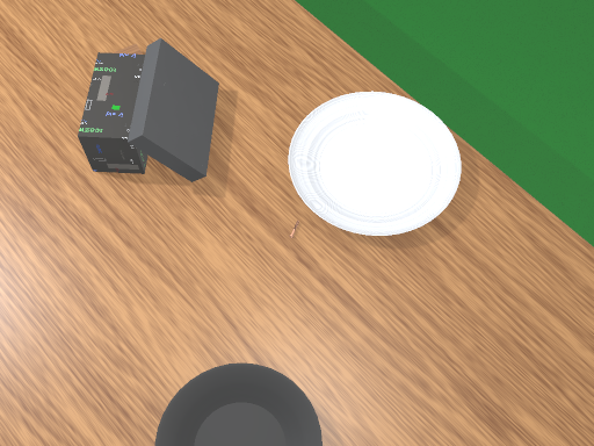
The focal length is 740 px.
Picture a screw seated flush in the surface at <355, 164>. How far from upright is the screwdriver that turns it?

about 0°

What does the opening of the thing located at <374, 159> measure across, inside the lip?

about 0.202 metres

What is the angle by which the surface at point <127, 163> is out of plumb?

about 0°

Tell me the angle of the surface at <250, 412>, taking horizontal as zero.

about 0°

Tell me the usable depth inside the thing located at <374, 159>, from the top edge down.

about 0.016 metres

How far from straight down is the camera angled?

about 29°

